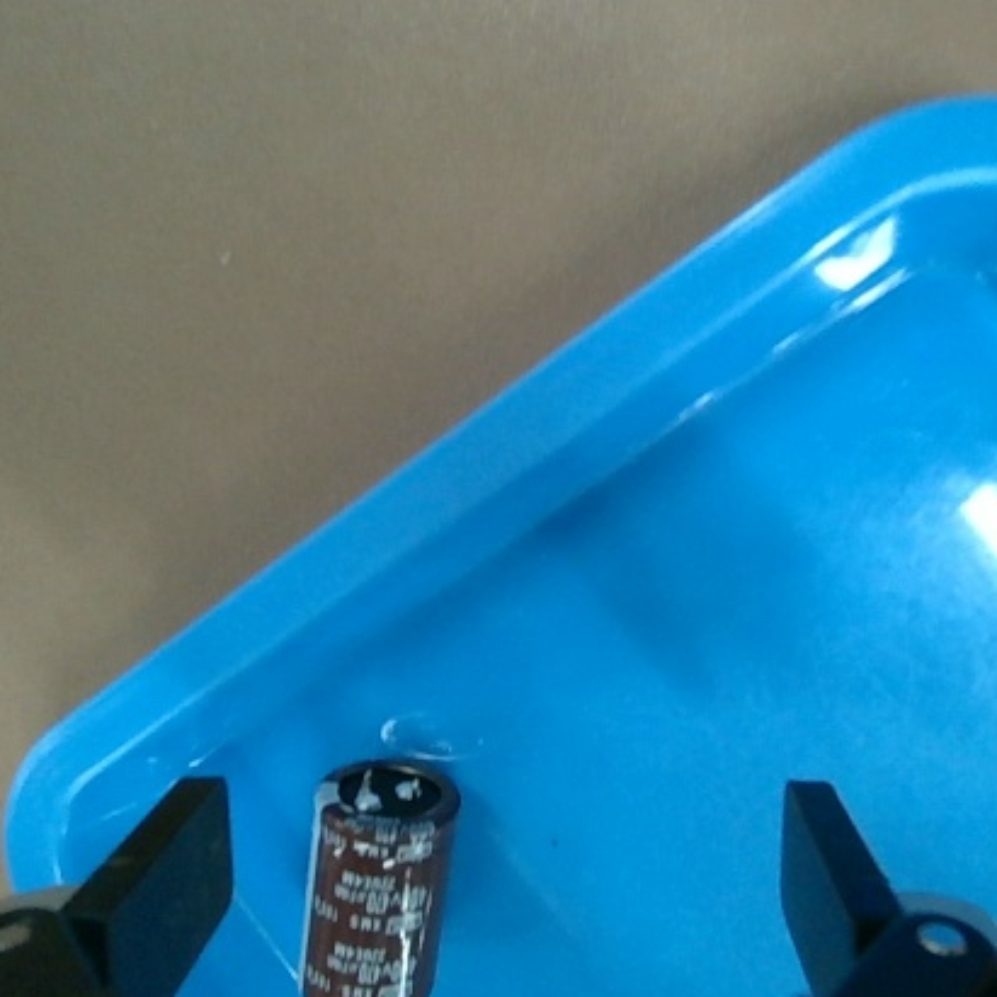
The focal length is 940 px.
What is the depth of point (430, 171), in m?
0.193
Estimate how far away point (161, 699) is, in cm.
18.7
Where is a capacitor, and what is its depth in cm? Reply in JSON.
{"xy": [377, 891], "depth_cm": 18.6}
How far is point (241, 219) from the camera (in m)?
0.203
